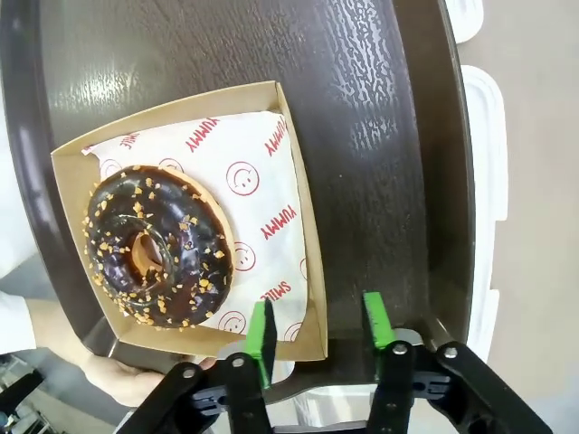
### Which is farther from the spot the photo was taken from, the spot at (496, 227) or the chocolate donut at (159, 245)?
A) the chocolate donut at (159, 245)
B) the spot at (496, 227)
B

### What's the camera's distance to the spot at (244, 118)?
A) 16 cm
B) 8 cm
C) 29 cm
A

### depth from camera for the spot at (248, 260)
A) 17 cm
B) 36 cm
A

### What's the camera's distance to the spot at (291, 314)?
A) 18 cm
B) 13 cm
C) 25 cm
A

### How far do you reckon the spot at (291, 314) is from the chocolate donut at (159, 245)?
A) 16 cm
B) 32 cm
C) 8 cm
C

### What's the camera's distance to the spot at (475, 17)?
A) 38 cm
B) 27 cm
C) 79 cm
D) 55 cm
B

